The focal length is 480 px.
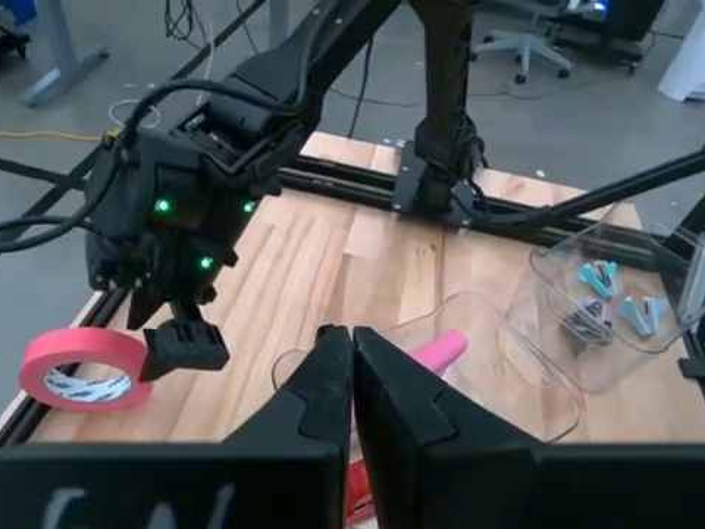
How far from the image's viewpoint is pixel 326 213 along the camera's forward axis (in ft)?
2.472

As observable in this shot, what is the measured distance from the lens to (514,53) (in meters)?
3.591

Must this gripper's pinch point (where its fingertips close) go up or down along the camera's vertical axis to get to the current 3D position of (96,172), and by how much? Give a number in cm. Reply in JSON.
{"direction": "up", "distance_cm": 8.5}

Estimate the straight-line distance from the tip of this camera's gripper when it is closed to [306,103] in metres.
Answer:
0.285

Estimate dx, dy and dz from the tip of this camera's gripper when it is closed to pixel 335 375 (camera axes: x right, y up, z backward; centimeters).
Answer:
(-0.3, 0.2, 3.1)

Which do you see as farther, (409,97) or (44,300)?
(409,97)

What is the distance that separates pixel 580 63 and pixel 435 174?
3525 mm

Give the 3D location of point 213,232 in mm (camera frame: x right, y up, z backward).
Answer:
(-111, 25, -370)

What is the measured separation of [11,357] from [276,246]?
3.944 feet

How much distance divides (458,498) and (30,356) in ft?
1.513

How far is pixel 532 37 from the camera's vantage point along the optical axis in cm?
345.1

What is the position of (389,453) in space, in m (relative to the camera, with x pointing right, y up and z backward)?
(0.006, -0.031, -0.077)

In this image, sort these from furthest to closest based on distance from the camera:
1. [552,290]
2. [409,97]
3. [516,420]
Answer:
[409,97], [552,290], [516,420]

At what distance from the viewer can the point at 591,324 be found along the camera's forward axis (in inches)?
22.72

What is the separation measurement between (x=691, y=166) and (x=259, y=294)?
57.8 cm

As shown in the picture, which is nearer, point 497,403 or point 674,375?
point 497,403

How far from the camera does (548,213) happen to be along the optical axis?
0.738 metres

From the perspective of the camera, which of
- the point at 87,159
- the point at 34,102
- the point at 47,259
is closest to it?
the point at 47,259

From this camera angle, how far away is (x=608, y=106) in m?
3.176

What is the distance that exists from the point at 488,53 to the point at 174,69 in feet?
7.232

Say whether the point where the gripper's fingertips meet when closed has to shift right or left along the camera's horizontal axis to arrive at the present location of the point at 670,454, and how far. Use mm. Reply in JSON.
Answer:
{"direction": "right", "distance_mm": 23}

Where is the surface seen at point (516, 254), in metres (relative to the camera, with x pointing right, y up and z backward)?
(0.248, 0.014, -0.752)

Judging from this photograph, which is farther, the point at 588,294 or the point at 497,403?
the point at 588,294

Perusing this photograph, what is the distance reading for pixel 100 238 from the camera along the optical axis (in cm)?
33.0

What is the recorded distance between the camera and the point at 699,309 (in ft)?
2.137

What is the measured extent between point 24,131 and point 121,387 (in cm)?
230.0

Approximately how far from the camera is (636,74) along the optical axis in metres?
3.610
